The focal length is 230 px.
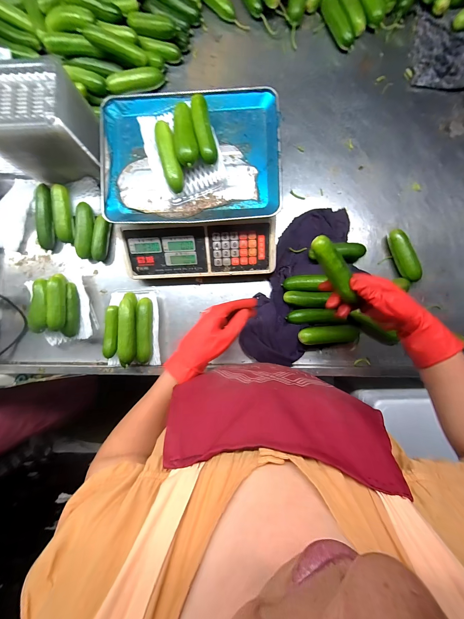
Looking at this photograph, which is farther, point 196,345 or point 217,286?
point 217,286

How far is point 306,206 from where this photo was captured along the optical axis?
0.524 metres

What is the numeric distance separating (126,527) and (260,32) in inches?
35.98

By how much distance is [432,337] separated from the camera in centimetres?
32.5

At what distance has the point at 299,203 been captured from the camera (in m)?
0.526

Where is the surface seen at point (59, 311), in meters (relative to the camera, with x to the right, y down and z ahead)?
(-0.355, 0.005, 0.479)

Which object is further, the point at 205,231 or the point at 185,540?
the point at 205,231

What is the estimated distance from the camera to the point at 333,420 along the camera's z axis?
24.5cm

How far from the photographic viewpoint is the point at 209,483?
20.2 centimetres

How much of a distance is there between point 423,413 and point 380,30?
82.2 centimetres

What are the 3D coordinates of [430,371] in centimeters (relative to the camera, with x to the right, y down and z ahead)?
(29.9, 9.4, 34.9)

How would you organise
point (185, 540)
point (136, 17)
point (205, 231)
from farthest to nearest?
point (136, 17), point (205, 231), point (185, 540)

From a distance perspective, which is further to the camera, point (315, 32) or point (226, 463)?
point (315, 32)

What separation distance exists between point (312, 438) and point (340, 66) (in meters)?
0.784

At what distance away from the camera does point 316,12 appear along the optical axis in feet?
1.772

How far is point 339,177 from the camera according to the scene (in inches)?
20.61

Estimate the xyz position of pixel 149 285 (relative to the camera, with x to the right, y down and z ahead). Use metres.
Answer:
(-0.191, -0.057, 0.539)

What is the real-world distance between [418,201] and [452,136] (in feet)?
0.582

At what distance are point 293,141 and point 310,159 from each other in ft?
0.178

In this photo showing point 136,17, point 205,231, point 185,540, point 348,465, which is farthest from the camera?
point 136,17

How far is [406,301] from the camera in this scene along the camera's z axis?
34.2 centimetres

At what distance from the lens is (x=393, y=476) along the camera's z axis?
0.200 m

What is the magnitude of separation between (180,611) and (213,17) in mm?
962
